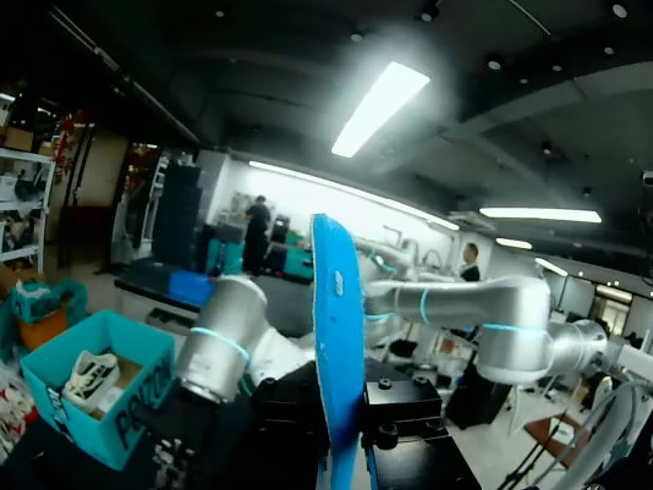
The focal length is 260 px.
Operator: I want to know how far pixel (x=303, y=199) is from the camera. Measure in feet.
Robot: 17.2 feet
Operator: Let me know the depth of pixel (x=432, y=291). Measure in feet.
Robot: 1.6 feet
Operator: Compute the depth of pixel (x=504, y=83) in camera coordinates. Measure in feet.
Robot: 5.3 feet
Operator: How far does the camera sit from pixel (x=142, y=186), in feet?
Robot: 10.1 feet
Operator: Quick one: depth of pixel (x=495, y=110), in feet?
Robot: 5.8 feet
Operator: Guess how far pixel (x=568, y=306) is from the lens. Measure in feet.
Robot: 12.4 feet
